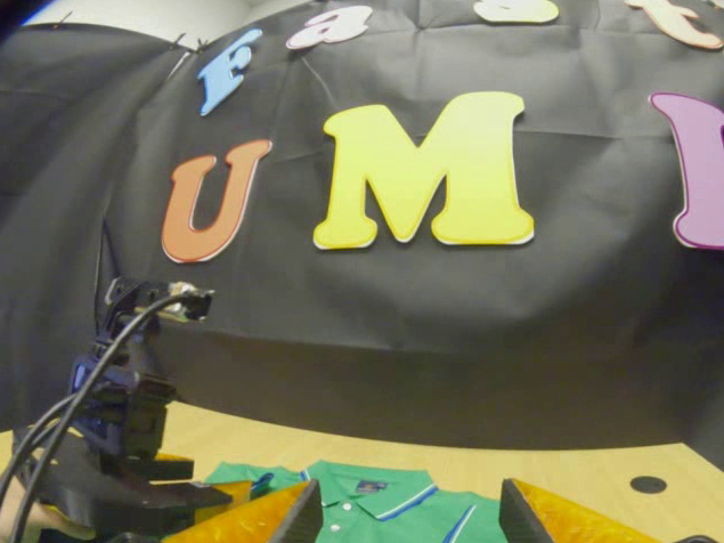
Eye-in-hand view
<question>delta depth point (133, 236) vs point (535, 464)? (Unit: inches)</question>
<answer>17.0</answer>
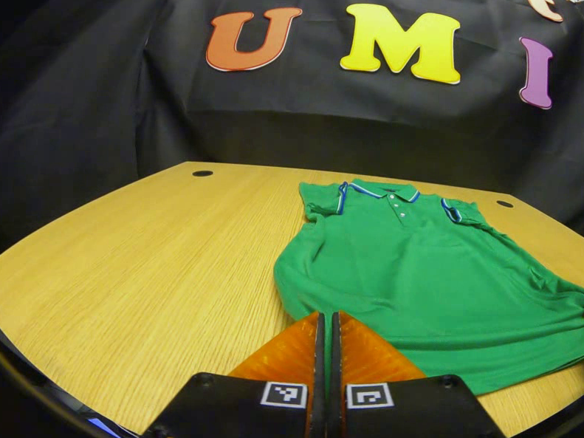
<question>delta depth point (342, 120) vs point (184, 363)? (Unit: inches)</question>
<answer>17.4</answer>
